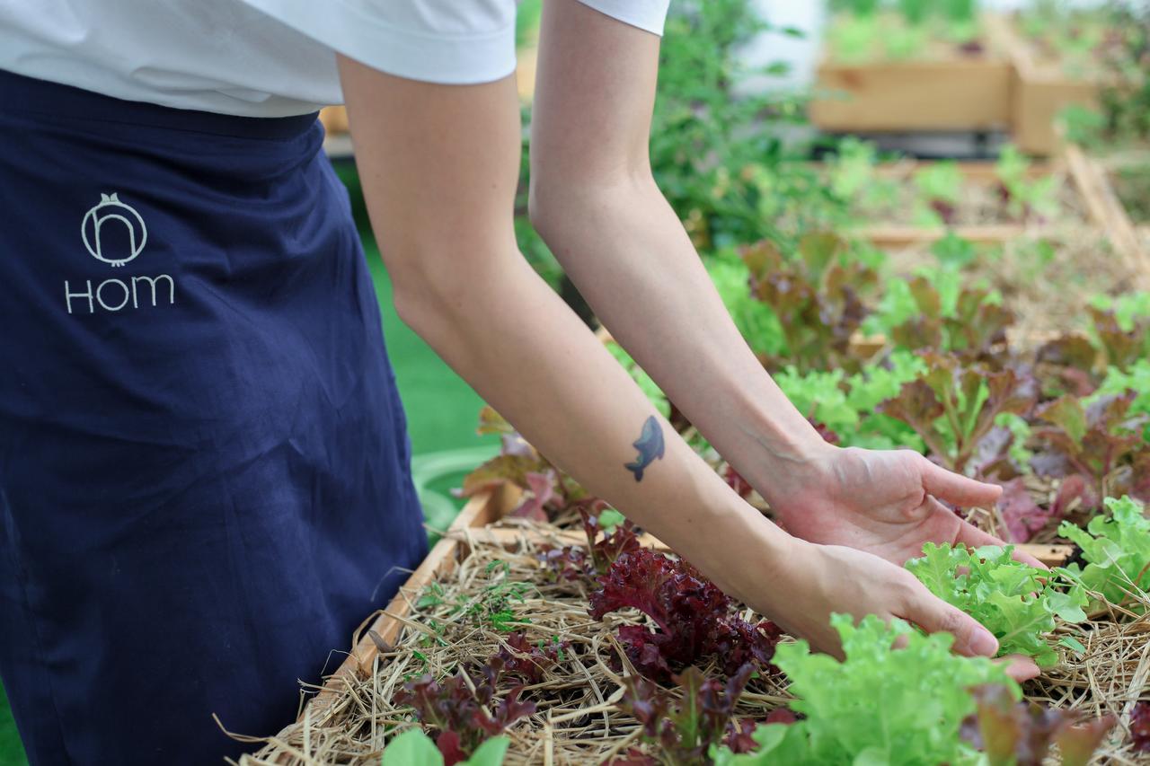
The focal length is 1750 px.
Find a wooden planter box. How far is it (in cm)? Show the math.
Pixel: (913, 94)
Edge pixels: (812, 101), (1007, 92)
Span in the image = √((1007 - 812)² + (101 - 92)²) = 195 px
Physical span ≈ 55.0 cm
Depth = focal length · physical span / span in the image = 1750 · 55.0 / 195 = 493.6 cm
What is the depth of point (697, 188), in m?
2.988
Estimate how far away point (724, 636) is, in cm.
155.1
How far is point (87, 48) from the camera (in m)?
1.405
